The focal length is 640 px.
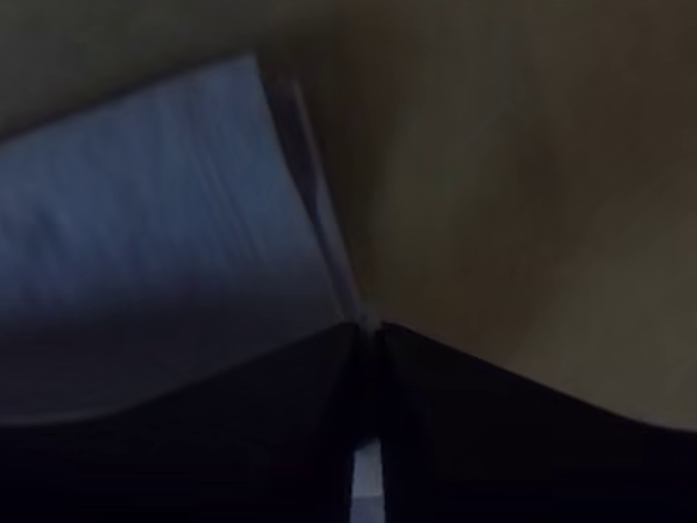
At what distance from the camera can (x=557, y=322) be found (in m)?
0.141

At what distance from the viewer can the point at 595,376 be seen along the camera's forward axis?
0.459ft

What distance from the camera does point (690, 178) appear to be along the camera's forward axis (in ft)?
0.466

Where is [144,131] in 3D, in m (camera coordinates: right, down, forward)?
(-0.044, -0.027, 0.131)

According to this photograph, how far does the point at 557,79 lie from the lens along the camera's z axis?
144mm

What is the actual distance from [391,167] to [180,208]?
1.88 inches

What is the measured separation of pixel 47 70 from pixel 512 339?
5.17 inches

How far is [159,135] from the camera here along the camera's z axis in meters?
0.131

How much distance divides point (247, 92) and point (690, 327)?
116mm

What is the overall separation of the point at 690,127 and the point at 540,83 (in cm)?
4.1

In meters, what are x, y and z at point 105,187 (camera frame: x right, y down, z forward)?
(-0.054, -0.015, 0.134)

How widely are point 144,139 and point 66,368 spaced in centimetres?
5.4

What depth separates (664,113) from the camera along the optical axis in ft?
0.469

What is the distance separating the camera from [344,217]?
0.470ft

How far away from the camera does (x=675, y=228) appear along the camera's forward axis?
14.1 centimetres

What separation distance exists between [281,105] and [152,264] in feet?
0.154

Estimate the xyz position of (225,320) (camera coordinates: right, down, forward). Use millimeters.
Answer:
(-25, 12, 130)

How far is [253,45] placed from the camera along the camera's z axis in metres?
0.146
